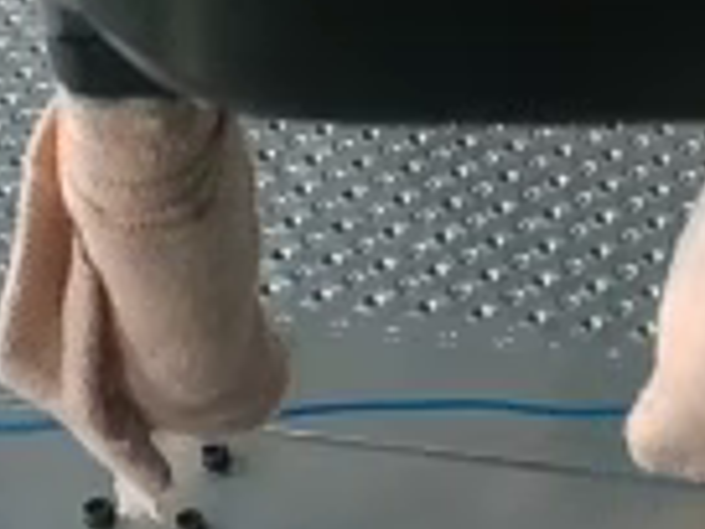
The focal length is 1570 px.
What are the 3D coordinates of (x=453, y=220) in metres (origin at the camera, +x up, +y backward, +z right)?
(0.017, -0.612, 0.039)

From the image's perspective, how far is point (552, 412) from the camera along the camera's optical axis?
532 mm

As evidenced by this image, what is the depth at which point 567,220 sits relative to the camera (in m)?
0.609

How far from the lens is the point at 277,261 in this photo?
1.957 ft

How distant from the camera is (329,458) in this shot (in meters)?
0.520

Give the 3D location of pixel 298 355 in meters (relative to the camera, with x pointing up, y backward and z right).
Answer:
(-0.032, -0.558, -0.019)

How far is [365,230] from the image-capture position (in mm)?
608

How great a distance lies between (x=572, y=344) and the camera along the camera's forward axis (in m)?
0.556

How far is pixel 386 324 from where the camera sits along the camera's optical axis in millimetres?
568

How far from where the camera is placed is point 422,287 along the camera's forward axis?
583mm

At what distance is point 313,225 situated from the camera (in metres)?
0.611

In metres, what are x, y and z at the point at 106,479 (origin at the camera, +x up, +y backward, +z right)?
(-0.071, -0.518, -0.081)
